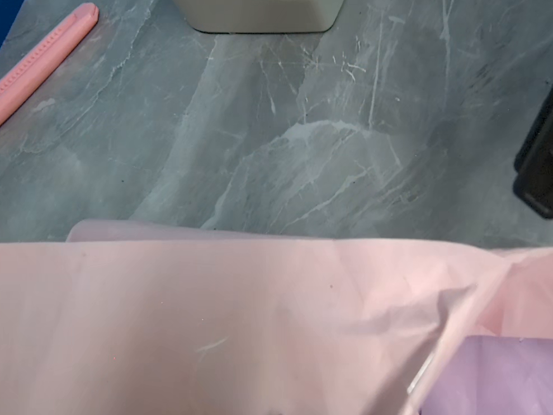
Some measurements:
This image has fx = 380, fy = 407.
Measured from the camera, the farther of the surface at (302, 376) and the surface at (4, 269) is the surface at (4, 269).
Straight-line distance, the surface at (71, 350) to the surface at (383, 362): 10.1 cm.
The distance from the surface at (509, 240) to the surface at (349, 311) is 10.1 cm.
